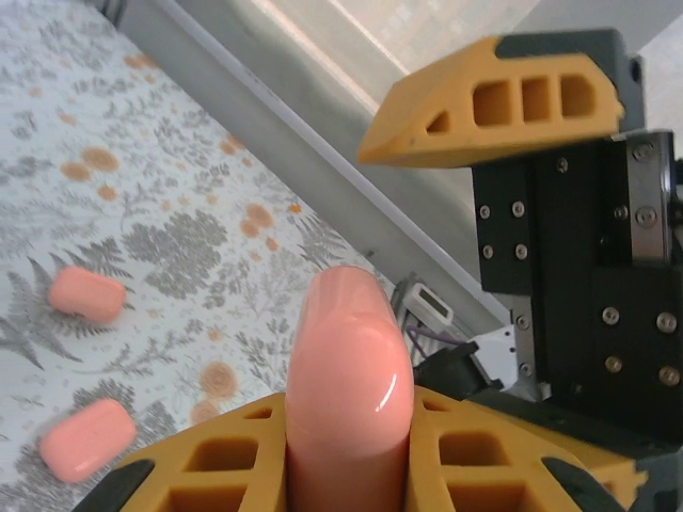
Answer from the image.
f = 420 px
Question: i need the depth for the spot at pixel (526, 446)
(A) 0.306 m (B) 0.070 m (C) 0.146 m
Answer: (B)

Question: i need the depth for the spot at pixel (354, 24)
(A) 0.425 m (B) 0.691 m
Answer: (B)

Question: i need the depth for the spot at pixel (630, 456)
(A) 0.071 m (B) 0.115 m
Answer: (B)

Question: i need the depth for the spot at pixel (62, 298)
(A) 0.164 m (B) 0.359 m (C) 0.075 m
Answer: (B)

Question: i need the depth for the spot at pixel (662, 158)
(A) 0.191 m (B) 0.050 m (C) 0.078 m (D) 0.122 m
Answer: (D)

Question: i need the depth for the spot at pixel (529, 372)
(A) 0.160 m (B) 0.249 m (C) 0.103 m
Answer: (A)

